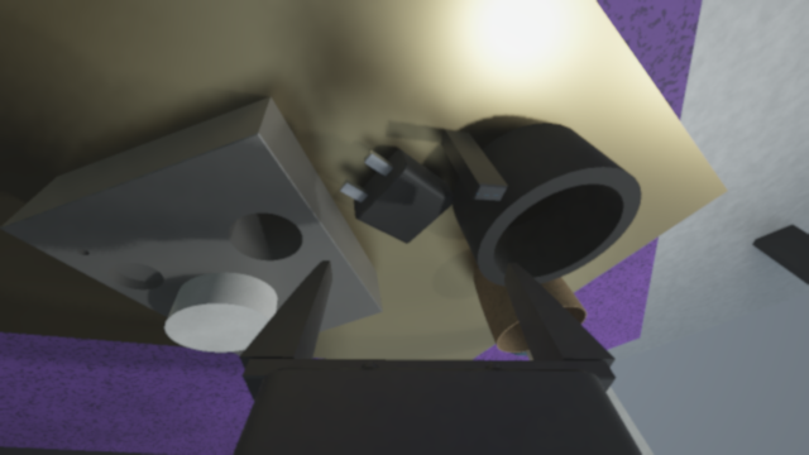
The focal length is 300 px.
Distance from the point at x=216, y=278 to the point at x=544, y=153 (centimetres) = 18 centimetres
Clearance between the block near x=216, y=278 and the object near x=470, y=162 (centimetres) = 7 centimetres
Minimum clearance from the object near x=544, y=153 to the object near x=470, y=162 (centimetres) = 1 centimetre
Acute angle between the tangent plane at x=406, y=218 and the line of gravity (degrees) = 90°
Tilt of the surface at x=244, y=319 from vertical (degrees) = 90°
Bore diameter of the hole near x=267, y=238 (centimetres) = 3 centimetres
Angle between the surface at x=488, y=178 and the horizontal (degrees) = 89°
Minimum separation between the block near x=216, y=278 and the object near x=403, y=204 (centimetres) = 1 centimetre
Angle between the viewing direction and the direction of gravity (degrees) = 45°
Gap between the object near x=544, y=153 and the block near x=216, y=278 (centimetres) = 7 centimetres
